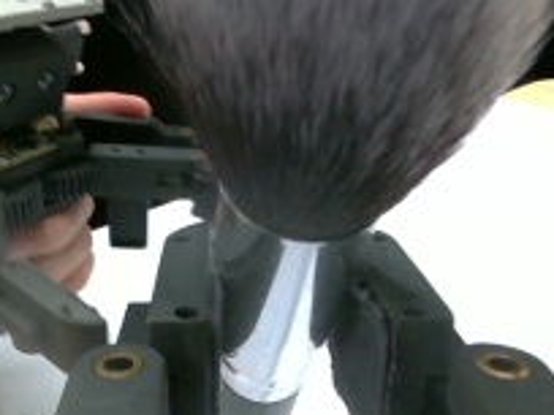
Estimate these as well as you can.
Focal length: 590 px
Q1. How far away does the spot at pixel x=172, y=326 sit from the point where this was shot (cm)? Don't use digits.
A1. Seven centimetres.

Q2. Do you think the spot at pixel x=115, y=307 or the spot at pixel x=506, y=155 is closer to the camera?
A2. The spot at pixel x=115, y=307.

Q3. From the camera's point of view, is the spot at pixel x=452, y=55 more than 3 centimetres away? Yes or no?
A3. Yes.

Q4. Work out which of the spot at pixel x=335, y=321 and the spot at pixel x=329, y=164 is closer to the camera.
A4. The spot at pixel x=329, y=164.

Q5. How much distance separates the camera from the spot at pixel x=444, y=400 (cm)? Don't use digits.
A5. Seven centimetres.

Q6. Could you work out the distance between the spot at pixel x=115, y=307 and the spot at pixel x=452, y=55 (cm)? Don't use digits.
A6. Thirty-eight centimetres.

